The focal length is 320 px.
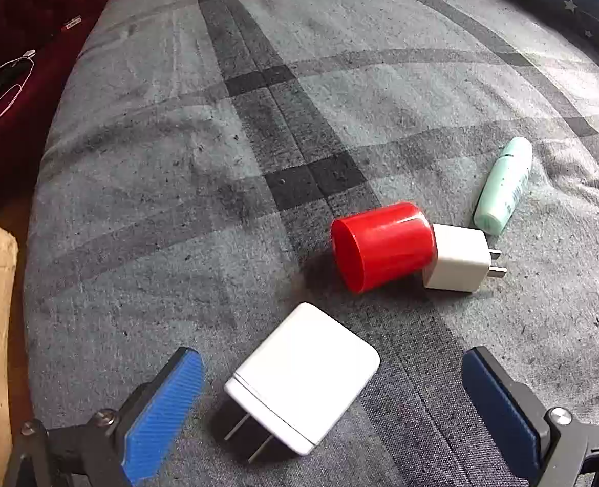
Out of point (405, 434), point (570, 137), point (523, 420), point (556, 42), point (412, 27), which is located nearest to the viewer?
point (523, 420)

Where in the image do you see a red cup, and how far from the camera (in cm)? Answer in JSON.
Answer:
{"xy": [381, 244], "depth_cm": 13.0}

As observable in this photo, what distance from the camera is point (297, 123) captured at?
0.202 meters

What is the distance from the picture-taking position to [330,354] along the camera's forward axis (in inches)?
4.48

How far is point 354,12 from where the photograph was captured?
29.7 cm

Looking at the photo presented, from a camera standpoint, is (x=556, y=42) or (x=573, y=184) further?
(x=556, y=42)

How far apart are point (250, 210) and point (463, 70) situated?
0.243 m

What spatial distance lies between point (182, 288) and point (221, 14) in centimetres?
34.9

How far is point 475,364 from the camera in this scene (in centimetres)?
8.7

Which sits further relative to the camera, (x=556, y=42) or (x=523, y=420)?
(x=556, y=42)

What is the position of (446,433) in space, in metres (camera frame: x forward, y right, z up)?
(0.106, 0.061, -0.081)

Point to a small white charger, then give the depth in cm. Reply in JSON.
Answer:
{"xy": [461, 257], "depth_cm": 13.3}

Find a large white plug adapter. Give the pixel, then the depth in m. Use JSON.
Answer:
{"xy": [304, 378], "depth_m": 0.109}

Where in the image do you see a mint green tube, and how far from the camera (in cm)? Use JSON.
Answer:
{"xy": [504, 185], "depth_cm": 15.9}

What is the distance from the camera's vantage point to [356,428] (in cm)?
11.2

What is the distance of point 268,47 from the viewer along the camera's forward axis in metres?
0.256

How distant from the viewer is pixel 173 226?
0.553 feet

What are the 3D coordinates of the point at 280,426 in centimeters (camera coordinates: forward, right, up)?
(9.8, -0.8, -6.5)

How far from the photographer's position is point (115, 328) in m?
0.141

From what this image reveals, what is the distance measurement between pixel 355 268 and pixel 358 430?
70mm

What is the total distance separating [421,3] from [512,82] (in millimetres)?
201

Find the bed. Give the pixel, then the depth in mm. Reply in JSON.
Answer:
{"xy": [289, 83], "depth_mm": 225}
